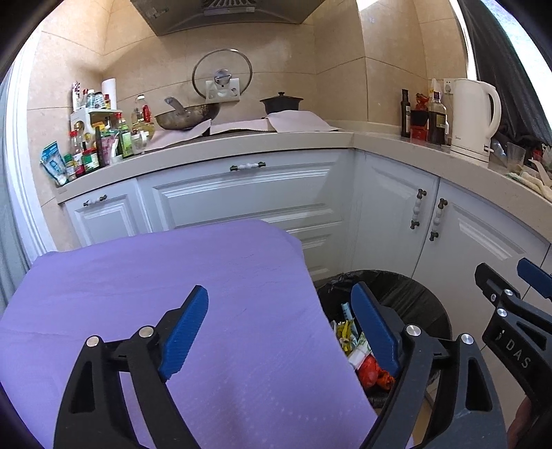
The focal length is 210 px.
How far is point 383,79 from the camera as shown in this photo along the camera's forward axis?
0.672m

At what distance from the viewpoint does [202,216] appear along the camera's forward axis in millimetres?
722

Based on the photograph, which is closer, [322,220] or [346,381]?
[346,381]

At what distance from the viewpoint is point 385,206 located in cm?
64.8

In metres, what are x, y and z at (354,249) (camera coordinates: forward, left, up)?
(0.899, -0.335, -0.075)

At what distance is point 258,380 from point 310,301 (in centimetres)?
12.3

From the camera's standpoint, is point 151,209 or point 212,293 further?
point 151,209

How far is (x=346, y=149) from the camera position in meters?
0.732

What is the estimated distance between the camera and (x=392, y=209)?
2.027 ft

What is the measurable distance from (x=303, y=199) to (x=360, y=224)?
0.258 meters

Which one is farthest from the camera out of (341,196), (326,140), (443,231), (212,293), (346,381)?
(341,196)

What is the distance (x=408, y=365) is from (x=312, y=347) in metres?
0.170

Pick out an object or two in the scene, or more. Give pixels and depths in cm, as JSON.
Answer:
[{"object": "purple-covered table", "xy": [172, 294], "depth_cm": 27.9}, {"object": "counter", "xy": [241, 141], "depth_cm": 62.0}]

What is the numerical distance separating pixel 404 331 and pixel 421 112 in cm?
103.4

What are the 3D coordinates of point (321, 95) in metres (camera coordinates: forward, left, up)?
(1.072, -0.254, 0.824)

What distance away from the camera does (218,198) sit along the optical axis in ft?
2.318

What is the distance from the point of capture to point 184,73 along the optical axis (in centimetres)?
84.7

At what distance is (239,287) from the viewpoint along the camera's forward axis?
0.954ft
